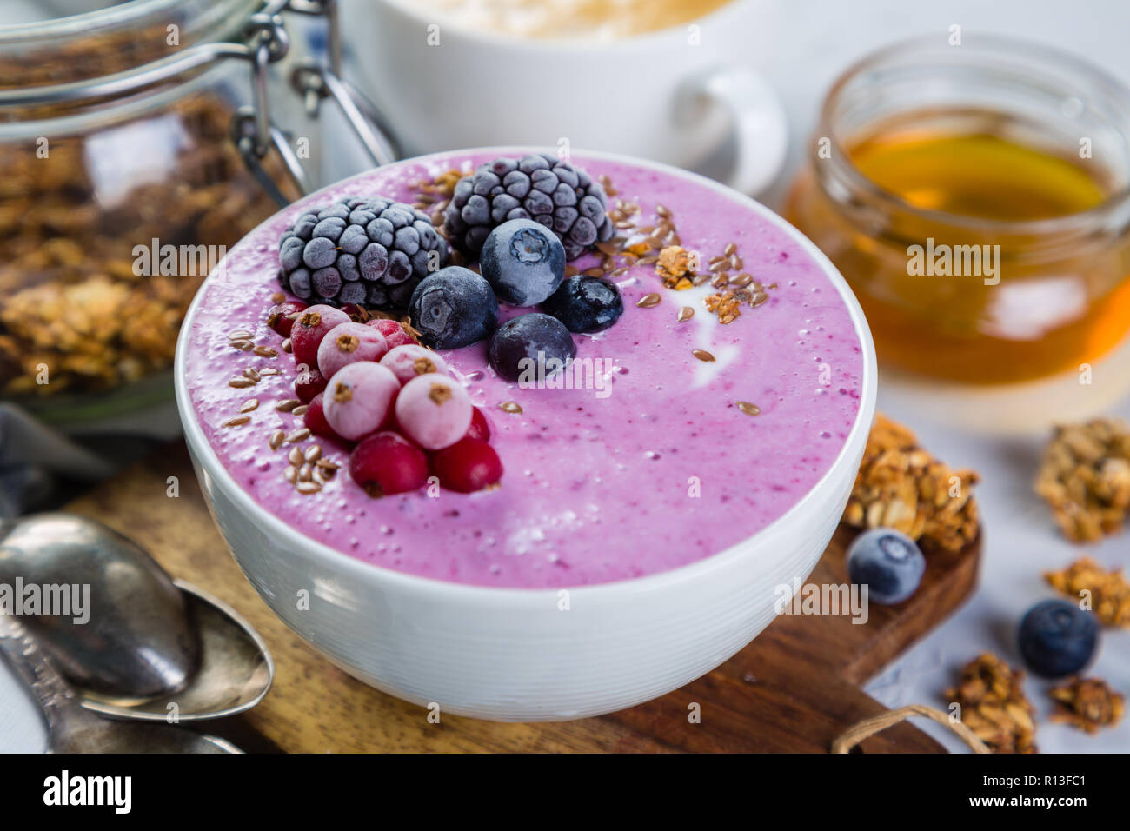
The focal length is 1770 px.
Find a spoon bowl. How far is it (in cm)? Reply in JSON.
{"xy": [216, 673], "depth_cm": 34.5}
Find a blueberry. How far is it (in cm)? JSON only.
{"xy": [453, 308], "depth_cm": 30.3}
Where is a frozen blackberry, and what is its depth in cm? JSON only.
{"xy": [529, 202], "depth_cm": 31.9}
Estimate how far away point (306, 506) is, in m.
0.28
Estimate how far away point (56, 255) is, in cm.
37.3
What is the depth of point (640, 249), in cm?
32.9
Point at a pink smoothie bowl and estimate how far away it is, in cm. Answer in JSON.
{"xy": [531, 623], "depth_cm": 27.6}
